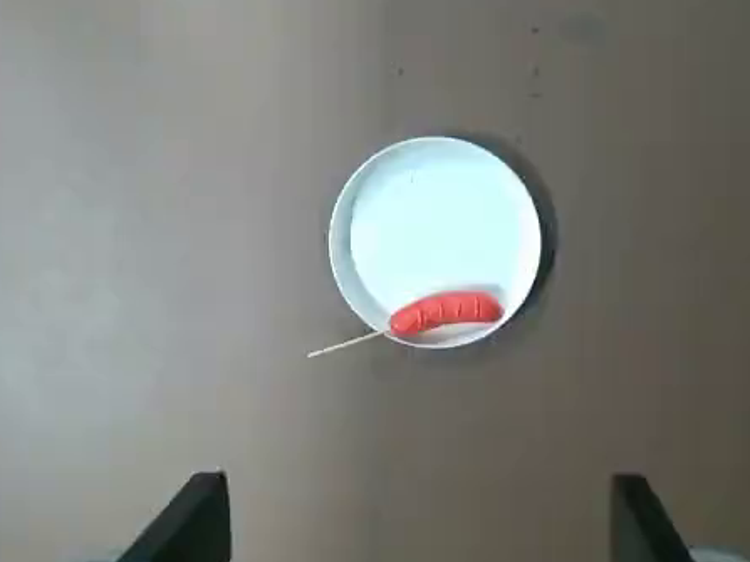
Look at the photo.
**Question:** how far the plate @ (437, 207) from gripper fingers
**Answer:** 43.1 centimetres.

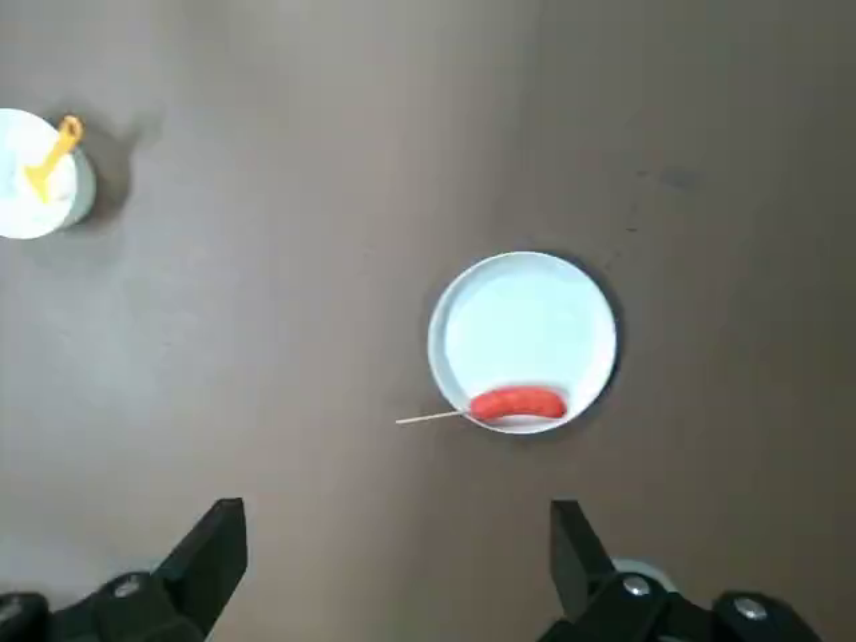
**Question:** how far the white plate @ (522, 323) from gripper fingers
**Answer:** 38.8 centimetres.

